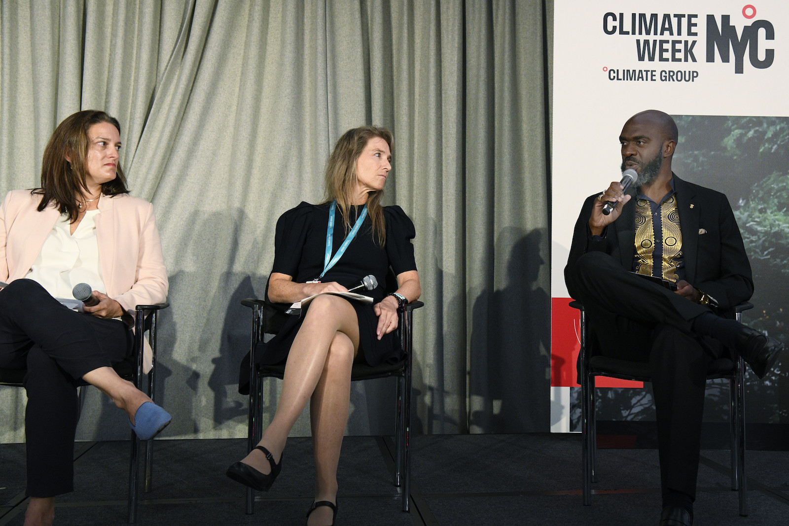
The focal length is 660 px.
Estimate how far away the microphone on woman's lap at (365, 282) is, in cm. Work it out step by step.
Edges: (349, 291), (373, 275)
True size ~ 9.5 cm
Apparent size = sqrt((373 - 349)**2 + (291 - 275)**2) = 29 px
Distance = focal length * true size / apparent size = 660 * 9.5 / 29 = 216.2 cm
